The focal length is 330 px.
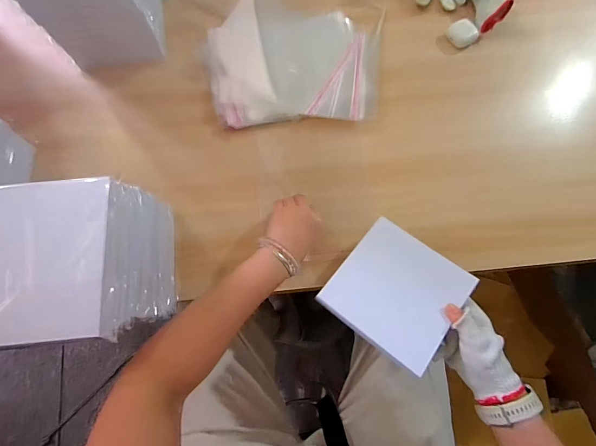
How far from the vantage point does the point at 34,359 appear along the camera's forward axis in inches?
45.64

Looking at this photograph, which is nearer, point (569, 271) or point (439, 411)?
point (439, 411)

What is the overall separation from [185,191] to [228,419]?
34.4 cm

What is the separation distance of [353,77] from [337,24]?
0.426ft

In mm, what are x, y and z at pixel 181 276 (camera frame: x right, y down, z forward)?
(-170, 78, 487)

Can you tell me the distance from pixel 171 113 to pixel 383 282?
44.2 cm

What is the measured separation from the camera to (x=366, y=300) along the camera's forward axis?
1.415ft

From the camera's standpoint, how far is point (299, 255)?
0.438m

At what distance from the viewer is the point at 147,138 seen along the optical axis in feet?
1.807

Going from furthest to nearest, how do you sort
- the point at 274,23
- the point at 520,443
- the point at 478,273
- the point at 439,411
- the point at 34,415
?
the point at 34,415
the point at 478,273
the point at 274,23
the point at 439,411
the point at 520,443

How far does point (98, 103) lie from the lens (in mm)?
567

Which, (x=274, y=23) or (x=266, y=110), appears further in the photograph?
(x=274, y=23)

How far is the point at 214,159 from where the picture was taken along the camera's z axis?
53.4 cm

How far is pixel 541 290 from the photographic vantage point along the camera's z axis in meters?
0.870

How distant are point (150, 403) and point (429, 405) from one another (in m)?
0.411

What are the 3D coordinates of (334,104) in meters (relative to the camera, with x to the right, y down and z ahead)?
(0.062, -0.200, 0.562)

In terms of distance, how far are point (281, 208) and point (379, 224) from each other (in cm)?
13.7

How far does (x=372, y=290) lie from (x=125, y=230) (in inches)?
11.91

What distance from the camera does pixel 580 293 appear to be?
1.458 m

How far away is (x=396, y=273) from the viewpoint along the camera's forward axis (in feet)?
1.454

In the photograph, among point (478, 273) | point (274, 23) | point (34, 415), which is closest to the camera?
point (274, 23)

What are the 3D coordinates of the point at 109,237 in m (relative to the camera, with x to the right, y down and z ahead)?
(-0.181, 0.014, 0.320)

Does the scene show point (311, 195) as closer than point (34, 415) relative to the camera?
Yes
